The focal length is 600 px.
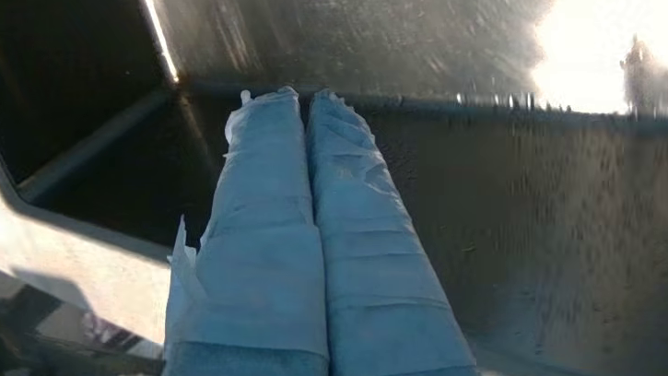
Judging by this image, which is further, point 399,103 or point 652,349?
point 399,103

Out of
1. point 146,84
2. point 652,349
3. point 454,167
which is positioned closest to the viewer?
point 652,349

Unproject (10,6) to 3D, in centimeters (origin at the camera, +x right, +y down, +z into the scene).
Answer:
(-27.2, -15.2, 45.5)

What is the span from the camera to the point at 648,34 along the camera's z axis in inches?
15.34

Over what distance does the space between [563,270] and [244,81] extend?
34.4 cm

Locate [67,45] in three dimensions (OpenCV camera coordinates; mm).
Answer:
(-244, -130, 507)

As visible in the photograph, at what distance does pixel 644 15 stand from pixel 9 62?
1.538 feet

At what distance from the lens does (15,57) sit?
1.533ft

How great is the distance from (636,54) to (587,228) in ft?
0.40

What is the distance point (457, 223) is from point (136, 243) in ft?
0.73

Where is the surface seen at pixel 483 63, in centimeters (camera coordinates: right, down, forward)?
(10.8, -9.3, 45.2)

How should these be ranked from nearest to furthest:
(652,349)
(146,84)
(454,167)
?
(652,349) < (454,167) < (146,84)

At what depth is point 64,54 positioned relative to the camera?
0.51 meters

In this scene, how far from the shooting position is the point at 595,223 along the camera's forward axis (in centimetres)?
36.5

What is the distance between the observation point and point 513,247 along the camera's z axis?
36.2 centimetres

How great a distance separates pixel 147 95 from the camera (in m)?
0.59

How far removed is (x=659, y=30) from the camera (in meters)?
0.39

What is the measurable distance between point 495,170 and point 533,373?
15.4 cm

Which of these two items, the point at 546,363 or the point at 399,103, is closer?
the point at 546,363

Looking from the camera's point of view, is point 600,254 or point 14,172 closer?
point 600,254

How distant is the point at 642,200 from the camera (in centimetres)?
37.1

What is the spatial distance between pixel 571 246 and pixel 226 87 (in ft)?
1.17

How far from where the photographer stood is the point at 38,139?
498 mm
